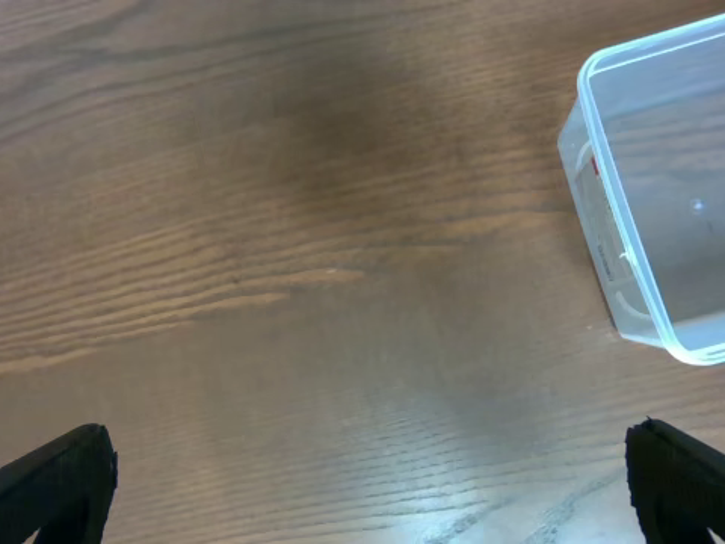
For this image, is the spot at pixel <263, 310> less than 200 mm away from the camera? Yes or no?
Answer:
No
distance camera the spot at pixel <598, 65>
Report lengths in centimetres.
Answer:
Close to 26.9 cm.
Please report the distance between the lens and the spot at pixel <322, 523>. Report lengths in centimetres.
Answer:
35.8 cm, roughly.
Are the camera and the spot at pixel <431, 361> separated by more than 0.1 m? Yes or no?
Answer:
Yes
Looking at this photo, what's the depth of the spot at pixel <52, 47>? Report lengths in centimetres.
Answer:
It's roughly 43.8 cm from the lens.
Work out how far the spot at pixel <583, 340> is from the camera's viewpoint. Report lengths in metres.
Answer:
Its depth is about 0.349 m.
